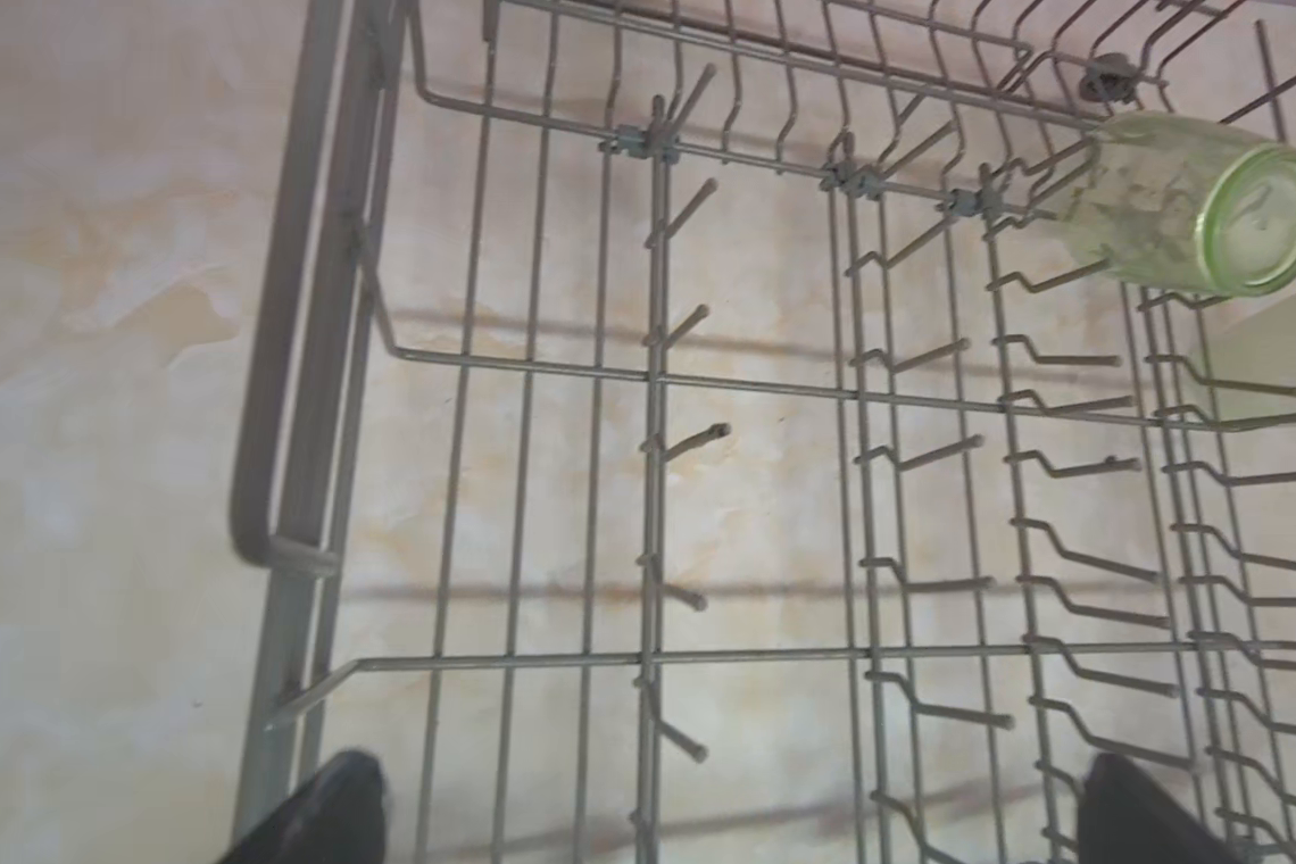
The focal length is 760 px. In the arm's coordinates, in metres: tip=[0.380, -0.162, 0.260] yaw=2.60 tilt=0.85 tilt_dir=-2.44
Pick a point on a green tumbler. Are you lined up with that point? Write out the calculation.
Green tumbler: pixel (1197, 212)
Going straight down, the gripper lands at: (506, 687)
Error right in the image ≈ 0.267 m
Error up in the image ≈ 0.181 m
Image right, in the arm's axes = (cos(yaw), sin(yaw)) = (cos(2.60), sin(2.60)) = (-0.857, 0.516)
Image up, in the arm's axes = (-sin(yaw), cos(yaw)) = (-0.516, -0.857)
Move = error right × image right + error up × image up = 0.267 × (-0.857, 0.516) + 0.181 × (-0.516, -0.857) = (-0.322, -0.017) m
Target = tip + move = (0.380, -0.162) + (-0.322, -0.017) = (0.058, -0.179) m
Length of the move = √((-0.322)² + (-0.017)²) = 0.322 m
Lined up (within 0.02 m)? 0.322 ≥ 0.02, so no
